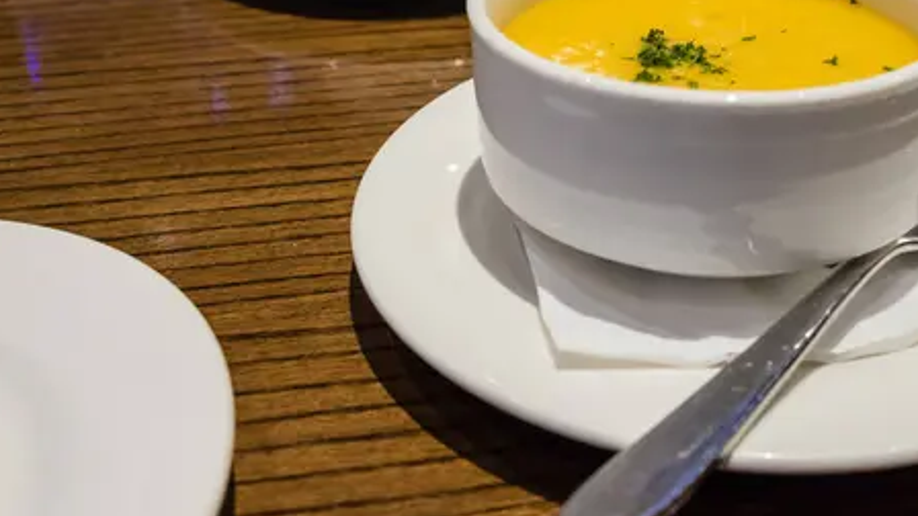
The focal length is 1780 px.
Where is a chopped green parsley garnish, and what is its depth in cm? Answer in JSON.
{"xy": [673, 56], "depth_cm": 43.3}
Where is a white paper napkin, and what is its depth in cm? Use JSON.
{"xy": [748, 308], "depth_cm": 38.6}
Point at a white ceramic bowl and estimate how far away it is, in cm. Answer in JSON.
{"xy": [714, 138], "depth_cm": 36.3}
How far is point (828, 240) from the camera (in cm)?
38.1
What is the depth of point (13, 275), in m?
0.379
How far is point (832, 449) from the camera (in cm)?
33.8
